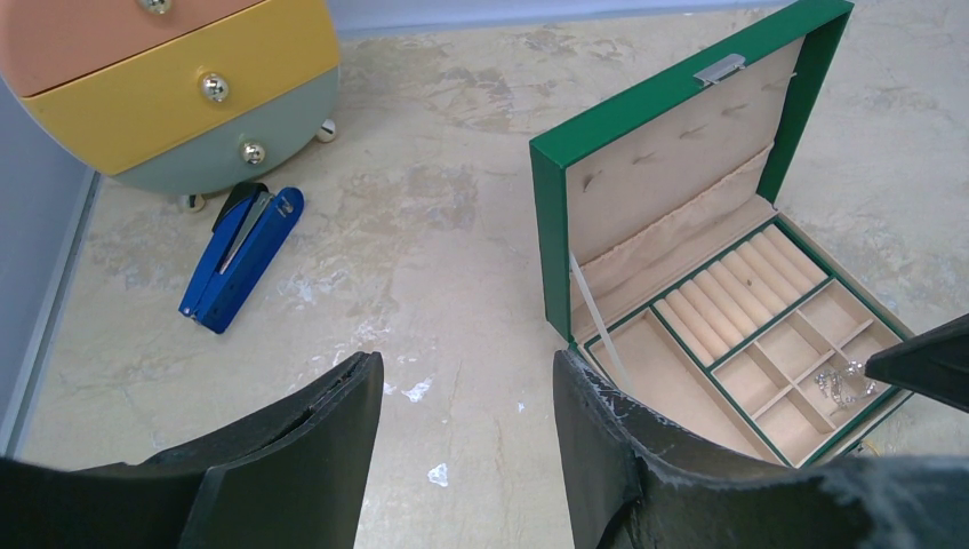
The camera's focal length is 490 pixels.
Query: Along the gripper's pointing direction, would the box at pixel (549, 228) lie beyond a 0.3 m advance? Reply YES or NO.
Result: NO
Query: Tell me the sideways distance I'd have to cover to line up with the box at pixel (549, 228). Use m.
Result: My estimate is 0.042 m to the right.
